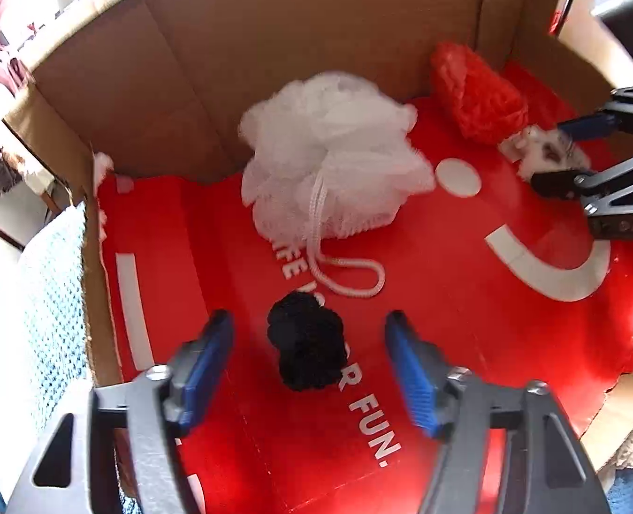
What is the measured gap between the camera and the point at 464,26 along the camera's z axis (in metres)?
0.131

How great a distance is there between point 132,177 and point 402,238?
0.517 ft

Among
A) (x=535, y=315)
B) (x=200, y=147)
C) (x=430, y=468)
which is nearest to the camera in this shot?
(x=430, y=468)

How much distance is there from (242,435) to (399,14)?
23.0cm

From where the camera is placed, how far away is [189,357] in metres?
0.082

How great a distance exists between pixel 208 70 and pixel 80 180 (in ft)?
0.271

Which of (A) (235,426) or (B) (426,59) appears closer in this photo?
(A) (235,426)

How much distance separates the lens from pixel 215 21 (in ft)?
0.293

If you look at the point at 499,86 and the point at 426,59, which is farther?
the point at 426,59

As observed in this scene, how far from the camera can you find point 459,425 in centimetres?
5.7

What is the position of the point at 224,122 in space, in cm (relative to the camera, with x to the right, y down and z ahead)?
(-5.1, -7.3, 14.1)

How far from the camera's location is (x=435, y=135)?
0.173 metres

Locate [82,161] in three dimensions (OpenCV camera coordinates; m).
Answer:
(-0.116, -0.046, 0.104)

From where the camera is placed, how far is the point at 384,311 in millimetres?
134

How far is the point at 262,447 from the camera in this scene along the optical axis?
0.111 metres

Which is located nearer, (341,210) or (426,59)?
(341,210)

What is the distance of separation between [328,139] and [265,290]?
0.257 ft

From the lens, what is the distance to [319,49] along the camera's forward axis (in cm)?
12.2

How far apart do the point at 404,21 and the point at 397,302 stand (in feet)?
0.515

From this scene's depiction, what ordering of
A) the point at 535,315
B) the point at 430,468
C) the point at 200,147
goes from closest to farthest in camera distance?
1. the point at 430,468
2. the point at 535,315
3. the point at 200,147

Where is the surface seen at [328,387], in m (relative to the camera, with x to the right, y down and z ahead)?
(0.006, 0.059, 0.122)

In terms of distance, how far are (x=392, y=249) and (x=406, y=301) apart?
2.8 cm

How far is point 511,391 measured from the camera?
0.220 feet
